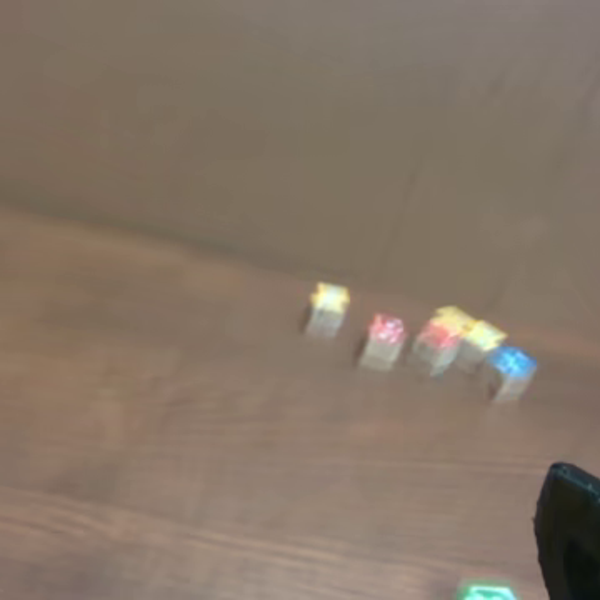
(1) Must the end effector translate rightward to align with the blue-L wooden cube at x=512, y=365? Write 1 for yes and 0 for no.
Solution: 1
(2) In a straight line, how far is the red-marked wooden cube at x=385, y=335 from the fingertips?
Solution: About 40.3cm.
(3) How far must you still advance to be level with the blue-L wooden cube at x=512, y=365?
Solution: About 33.1cm.
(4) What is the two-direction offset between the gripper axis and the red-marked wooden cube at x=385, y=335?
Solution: 12.3cm right, 16.6cm down.
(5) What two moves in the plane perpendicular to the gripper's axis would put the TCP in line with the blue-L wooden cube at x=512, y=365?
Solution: 23.4cm right, 18.7cm down.
